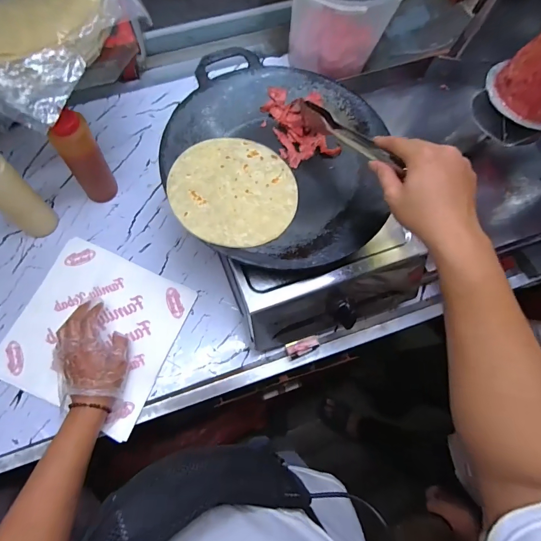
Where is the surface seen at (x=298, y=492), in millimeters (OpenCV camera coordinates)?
(27, 257, 412)

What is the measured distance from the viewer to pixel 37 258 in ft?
1.795

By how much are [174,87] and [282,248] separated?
0.498 meters

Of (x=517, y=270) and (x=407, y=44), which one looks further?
(x=407, y=44)

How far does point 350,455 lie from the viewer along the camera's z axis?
146.8 cm

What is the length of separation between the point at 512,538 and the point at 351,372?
1237mm

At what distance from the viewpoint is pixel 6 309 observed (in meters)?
0.521

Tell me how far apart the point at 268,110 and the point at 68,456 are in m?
0.555

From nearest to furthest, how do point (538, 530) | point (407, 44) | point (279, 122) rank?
point (538, 530)
point (279, 122)
point (407, 44)

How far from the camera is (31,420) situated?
1.550 ft

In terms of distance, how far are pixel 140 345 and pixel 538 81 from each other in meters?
0.687

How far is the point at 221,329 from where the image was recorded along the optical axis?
56.6 cm

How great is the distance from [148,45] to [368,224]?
1.963 feet

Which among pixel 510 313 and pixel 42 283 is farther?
pixel 42 283

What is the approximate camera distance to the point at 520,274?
67.6 centimetres

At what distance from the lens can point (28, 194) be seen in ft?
1.604

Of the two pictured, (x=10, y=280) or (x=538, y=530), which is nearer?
(x=538, y=530)

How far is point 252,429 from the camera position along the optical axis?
1008 millimetres

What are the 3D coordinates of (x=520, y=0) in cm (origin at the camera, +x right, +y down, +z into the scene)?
(47.2, -52.3, 72.7)

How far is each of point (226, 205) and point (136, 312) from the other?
243mm

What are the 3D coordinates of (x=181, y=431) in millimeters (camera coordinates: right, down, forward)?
(-243, 422, 884)

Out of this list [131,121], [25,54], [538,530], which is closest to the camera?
[538,530]

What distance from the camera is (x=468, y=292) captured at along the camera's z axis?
1.187 feet
